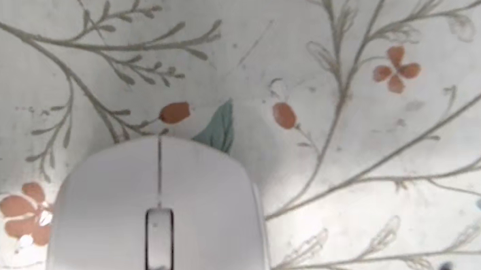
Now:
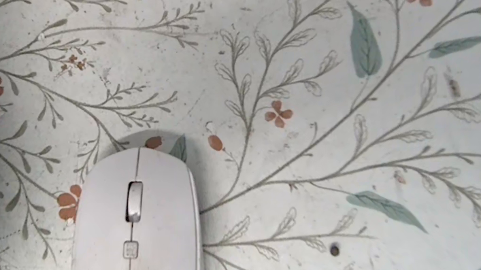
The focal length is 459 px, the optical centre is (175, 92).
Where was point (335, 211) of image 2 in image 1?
[456, 221]
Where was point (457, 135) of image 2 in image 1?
out of view
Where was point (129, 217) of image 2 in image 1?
out of view
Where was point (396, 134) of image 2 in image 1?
out of view
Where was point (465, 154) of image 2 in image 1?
out of view
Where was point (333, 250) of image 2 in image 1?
out of view
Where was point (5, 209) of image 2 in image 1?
out of view
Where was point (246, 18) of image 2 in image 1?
out of view
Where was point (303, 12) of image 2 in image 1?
out of view
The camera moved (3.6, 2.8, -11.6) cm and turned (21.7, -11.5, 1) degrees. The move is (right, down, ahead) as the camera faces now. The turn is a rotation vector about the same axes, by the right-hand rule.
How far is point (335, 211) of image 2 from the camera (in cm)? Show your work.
Match in image 1: (456, 221)
Lens distortion: small, but non-square pixels can throw off triangulation
Depth by eye ≈ 21.2 cm
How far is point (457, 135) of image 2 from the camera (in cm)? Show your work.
Match in image 1: out of view, so can't triangulate
Depth by eye ≈ 20.8 cm
